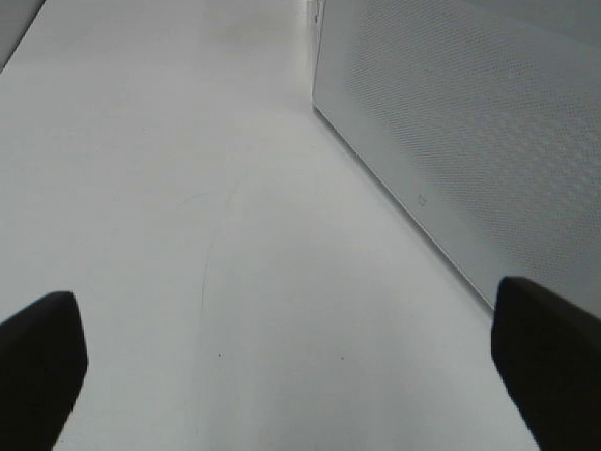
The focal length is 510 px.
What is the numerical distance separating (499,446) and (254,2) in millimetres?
593

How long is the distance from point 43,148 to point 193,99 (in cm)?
16.0

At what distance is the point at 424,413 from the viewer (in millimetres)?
370

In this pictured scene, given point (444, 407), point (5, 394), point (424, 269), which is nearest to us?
point (5, 394)

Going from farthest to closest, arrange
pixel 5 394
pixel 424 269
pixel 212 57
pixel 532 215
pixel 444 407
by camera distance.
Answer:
pixel 212 57
pixel 424 269
pixel 444 407
pixel 532 215
pixel 5 394

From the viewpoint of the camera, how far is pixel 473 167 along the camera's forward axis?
37.6cm

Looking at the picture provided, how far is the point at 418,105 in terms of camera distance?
0.403m

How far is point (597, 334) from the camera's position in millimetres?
93

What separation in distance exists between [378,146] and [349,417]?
9.31 inches

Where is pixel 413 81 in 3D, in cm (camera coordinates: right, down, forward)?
(8.8, -11.2, 39.7)

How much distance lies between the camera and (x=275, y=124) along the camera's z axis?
541mm

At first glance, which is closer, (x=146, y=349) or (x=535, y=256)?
(x=535, y=256)

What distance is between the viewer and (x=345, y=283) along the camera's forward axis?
429 mm

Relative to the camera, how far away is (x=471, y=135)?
1.198 feet

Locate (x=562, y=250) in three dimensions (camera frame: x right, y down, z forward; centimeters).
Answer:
(16.7, 1.6, 33.3)

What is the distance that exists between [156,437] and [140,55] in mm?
433

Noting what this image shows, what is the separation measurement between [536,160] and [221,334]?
252mm

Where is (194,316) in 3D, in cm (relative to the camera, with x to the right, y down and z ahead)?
(-8.3, 7.1, 40.0)

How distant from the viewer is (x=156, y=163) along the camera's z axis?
49.4 cm

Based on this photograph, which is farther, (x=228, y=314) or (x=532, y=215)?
(x=228, y=314)

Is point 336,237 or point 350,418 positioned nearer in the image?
point 350,418

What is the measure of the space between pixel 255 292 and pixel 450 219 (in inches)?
6.70

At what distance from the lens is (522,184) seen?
0.341m
